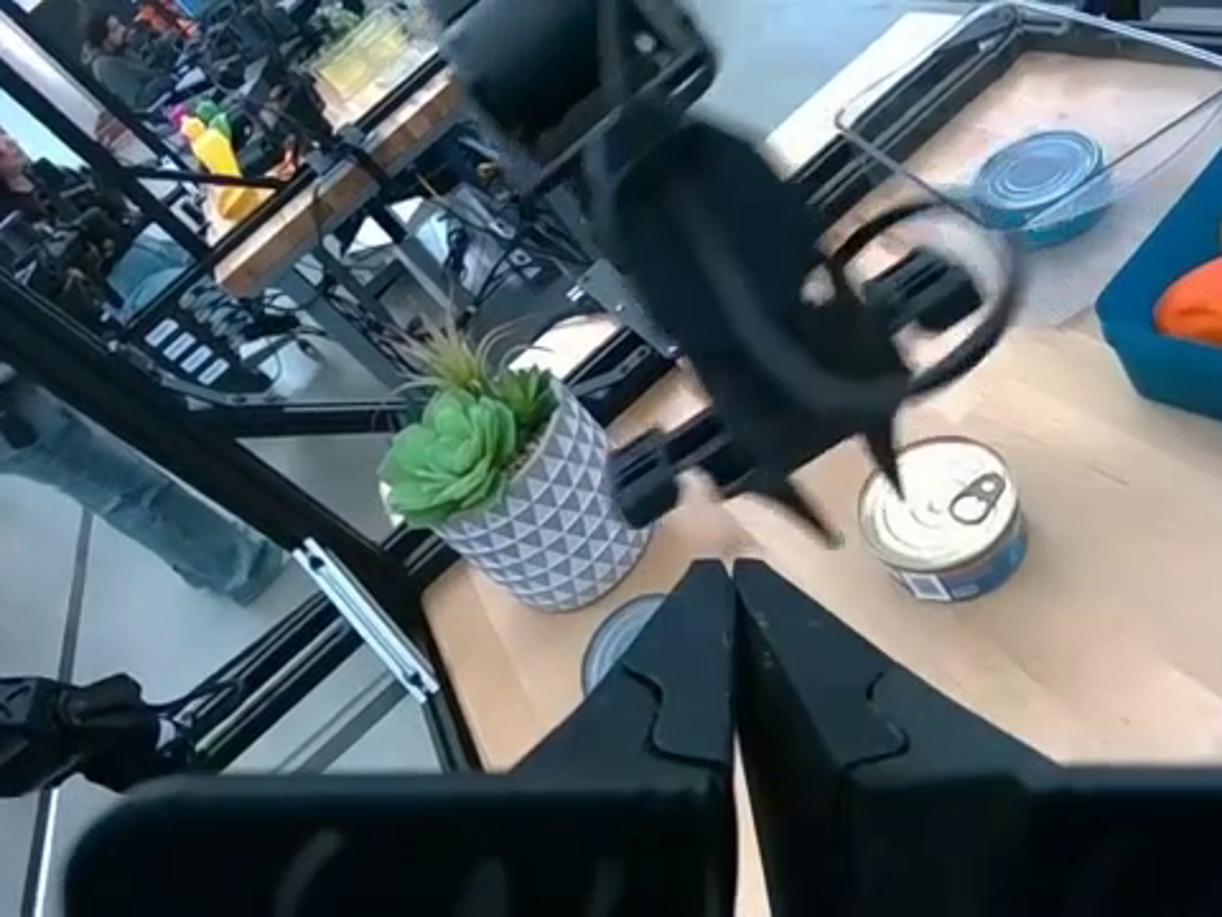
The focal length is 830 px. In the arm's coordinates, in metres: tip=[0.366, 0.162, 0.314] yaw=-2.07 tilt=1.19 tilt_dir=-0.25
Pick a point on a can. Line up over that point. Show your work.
Can: pixel (940, 520)
Where the gripper would land: below the picture
Gap right in the picture ≈ -0.016 m
Gap up in the picture ≈ 0.210 m
Picture right, in the arm's axes = (cos(yaw), sin(yaw)) = (cos(-2.07), sin(-2.07)) = (-0.479, -0.878)
Picture up, in the arm's axes = (-sin(yaw), cos(yaw)) = (0.878, -0.479)
Move = gap right × picture right + gap up × picture up = -0.016 × (-0.479, -0.878) + 0.210 × (0.878, -0.479) = (0.192, -0.087) m
Goal = tip + move = (0.366, 0.162) + (0.192, -0.087) = (0.558, 0.075) m
Distance to move = √(0.192² + (-0.087)²) = 0.211 m
Lined up before the move (within 0.02 m)? 0.211 ≥ 0.02, so no
